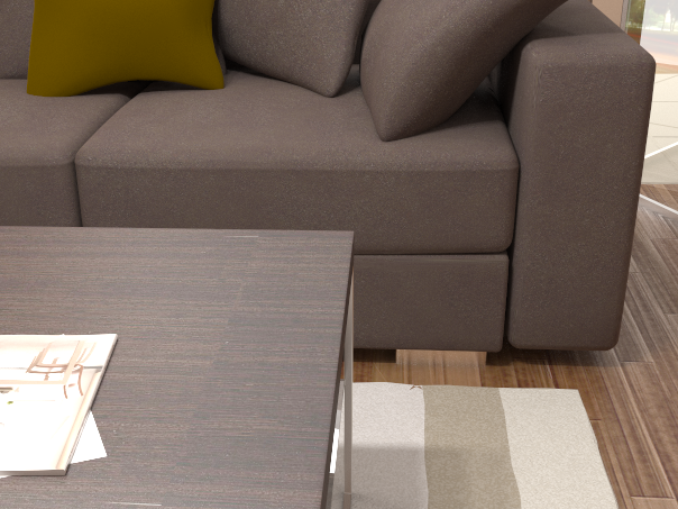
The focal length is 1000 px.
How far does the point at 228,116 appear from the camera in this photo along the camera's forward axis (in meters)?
2.48

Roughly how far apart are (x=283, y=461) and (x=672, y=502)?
1150 millimetres

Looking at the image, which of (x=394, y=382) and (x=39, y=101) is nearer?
(x=394, y=382)

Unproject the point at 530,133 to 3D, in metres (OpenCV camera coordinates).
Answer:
(0.42, -0.26, 2.23)

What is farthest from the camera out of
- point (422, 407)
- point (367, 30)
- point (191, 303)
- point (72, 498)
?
point (367, 30)

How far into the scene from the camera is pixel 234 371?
50.1 inches

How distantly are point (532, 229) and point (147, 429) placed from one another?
53.8 inches

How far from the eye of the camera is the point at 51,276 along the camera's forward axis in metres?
1.56

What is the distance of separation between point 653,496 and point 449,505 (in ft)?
1.33

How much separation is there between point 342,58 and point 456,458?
1.08 meters

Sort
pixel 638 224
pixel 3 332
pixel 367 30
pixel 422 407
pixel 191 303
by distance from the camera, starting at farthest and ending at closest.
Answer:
pixel 638 224
pixel 367 30
pixel 422 407
pixel 191 303
pixel 3 332

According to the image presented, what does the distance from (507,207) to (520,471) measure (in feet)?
1.98

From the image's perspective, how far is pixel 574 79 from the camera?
85.8 inches

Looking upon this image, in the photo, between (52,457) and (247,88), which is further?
(247,88)

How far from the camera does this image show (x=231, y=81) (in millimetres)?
2878

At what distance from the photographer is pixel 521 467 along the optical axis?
2.05m

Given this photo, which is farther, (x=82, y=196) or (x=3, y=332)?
(x=82, y=196)

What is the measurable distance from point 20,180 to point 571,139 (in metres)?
1.26

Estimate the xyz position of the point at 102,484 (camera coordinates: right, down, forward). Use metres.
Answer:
(-0.25, 0.25, 1.04)

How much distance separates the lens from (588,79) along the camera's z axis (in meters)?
2.18

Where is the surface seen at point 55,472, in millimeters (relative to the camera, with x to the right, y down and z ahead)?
(-307, 236, 1050)

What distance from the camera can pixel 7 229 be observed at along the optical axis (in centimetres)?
177

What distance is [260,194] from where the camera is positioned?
7.53ft
